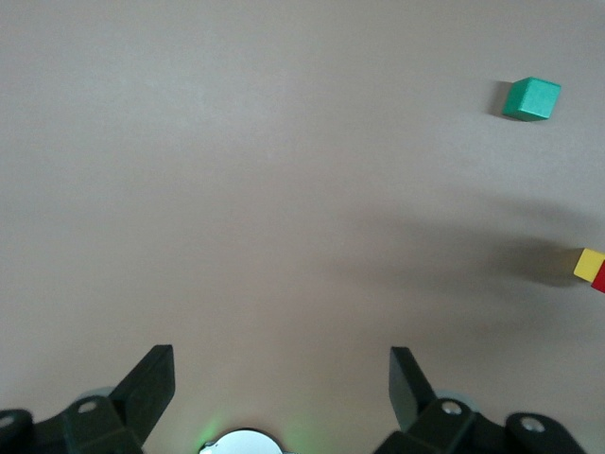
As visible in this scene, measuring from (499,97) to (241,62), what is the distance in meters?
0.41

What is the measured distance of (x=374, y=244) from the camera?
2.066ft

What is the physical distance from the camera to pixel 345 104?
581 millimetres

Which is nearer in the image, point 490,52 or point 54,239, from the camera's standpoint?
point 490,52

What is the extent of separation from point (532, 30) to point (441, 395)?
0.64 meters

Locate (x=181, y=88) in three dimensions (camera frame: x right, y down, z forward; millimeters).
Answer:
(-197, -226, 578)

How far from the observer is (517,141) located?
0.59m

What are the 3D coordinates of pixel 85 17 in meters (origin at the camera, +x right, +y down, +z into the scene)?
(-0.337, -0.327, 0.557)

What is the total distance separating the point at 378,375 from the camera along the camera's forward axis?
68.4 centimetres

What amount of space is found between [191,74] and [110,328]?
1.550ft

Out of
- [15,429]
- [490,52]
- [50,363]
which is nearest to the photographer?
[15,429]

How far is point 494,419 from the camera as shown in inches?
27.64

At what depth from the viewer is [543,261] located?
634mm

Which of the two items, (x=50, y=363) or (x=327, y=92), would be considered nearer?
(x=327, y=92)

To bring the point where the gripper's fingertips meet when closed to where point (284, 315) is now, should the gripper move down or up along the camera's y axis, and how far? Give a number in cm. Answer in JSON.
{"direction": "down", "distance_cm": 8.9}

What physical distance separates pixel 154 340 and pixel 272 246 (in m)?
0.29

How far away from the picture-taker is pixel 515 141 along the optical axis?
0.59 metres

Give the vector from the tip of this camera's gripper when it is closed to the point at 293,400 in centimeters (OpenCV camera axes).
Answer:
(-1.2, 26.2, 53.3)

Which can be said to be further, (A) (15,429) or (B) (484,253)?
(B) (484,253)

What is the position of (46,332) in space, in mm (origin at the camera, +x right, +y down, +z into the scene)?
(-479, 188, 672)

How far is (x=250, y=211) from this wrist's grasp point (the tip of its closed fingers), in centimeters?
47.2

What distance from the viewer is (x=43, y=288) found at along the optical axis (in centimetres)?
65.3

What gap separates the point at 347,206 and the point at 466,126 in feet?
0.76

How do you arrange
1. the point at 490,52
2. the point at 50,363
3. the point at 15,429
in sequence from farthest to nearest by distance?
1. the point at 50,363
2. the point at 490,52
3. the point at 15,429

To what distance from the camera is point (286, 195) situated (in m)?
0.61

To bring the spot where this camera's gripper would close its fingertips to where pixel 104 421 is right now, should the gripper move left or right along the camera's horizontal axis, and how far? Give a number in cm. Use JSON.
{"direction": "left", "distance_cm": 4.7}

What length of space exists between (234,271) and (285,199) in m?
0.16
